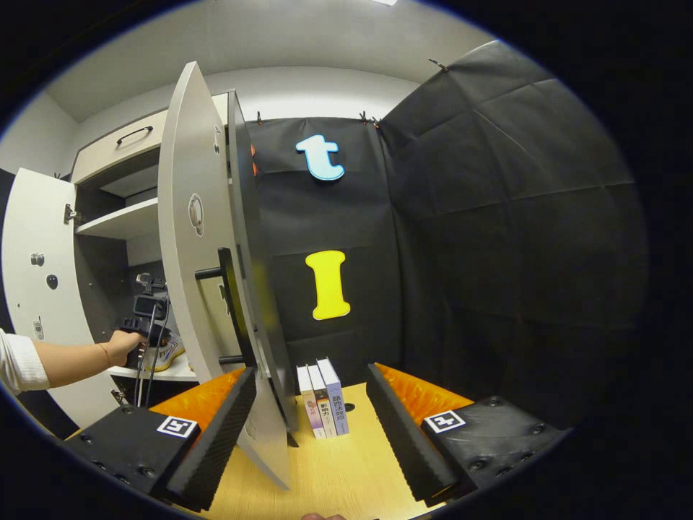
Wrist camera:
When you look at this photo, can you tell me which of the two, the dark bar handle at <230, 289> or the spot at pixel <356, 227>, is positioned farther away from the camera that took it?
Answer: The spot at pixel <356, 227>.
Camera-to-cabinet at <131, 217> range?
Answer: Approximately 0.382 meters.
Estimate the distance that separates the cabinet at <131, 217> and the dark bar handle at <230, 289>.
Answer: Approximately 0.497 meters.
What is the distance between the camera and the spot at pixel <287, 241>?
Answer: Approximately 0.941 meters.
